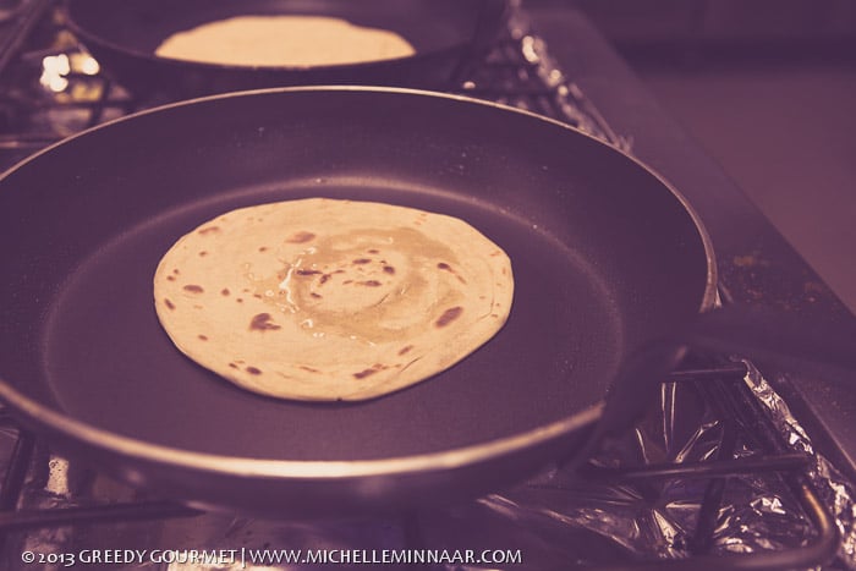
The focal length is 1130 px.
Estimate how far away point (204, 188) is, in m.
0.571
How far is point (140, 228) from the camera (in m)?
0.543
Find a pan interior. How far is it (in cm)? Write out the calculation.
Pixel: (418, 418)
Opposite edges: (42, 355), (619, 345)
Span in the image = sqrt((619 - 42)^2 + (355 - 345)^2) = 577 px
Real span ≈ 23.4 cm
Depth = focal length * real span / span in the image = 1130 * 23.4 / 577 = 45.8 cm
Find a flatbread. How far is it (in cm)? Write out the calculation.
Pixel: (330, 296)
Opposite edges: (154, 301), (511, 294)
Span in the image = sqrt((511 - 154)^2 + (301 - 294)^2) = 357 px
Real span ≈ 15.9 cm
Depth = focal length * real span / span in the image = 1130 * 15.9 / 357 = 50.3 cm
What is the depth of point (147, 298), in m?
0.496
